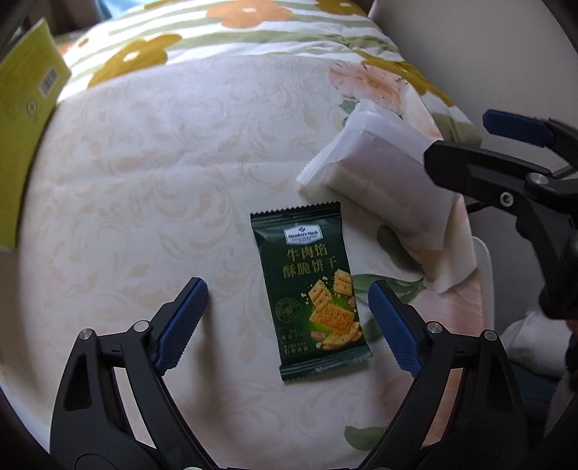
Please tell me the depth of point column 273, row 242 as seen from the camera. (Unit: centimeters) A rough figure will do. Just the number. 13
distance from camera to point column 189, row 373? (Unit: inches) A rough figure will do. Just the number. 4
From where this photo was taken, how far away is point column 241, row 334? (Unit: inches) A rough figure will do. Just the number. 5
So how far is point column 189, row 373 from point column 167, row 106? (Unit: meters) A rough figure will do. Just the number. 0.21
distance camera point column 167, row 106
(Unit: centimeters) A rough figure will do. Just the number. 16
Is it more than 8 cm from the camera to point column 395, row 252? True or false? True.
